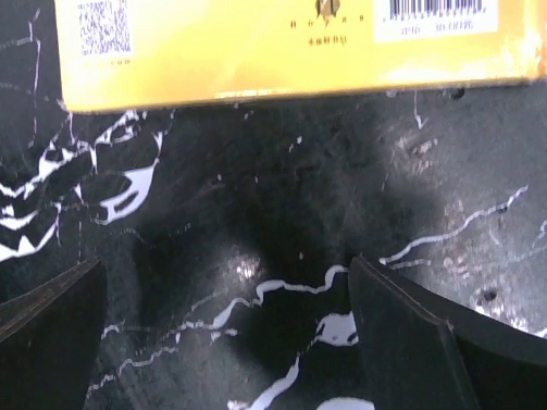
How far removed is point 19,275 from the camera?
17.4 centimetres

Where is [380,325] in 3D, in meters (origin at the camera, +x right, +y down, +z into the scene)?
(0.027, 0.030, 0.121)

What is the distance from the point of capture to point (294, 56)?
0.456 feet

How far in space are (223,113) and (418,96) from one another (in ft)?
0.203

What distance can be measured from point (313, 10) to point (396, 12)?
0.023 m

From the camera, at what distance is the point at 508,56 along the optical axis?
0.131 m

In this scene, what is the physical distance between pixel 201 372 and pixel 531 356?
0.403 ft

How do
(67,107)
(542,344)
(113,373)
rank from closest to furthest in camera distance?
(542,344) < (67,107) < (113,373)

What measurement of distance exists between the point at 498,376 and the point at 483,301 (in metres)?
0.090

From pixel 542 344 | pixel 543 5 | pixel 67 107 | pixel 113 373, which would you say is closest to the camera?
pixel 542 344

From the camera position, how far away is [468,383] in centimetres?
7.8

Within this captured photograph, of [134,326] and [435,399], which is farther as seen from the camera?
[134,326]

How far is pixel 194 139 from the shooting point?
0.160 m

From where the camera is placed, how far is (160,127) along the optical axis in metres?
0.161

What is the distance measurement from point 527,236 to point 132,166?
0.427 feet

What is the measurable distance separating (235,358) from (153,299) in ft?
0.118

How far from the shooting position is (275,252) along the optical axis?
16.0 cm

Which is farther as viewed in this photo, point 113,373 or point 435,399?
point 113,373

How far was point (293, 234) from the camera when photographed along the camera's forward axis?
0.159m

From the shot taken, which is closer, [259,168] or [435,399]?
[435,399]

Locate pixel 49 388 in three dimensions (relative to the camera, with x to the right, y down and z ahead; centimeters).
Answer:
(-4.8, 4.0, 9.7)

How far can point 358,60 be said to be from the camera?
137mm

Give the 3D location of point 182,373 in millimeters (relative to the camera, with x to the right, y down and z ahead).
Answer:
(-33, 61, 169)
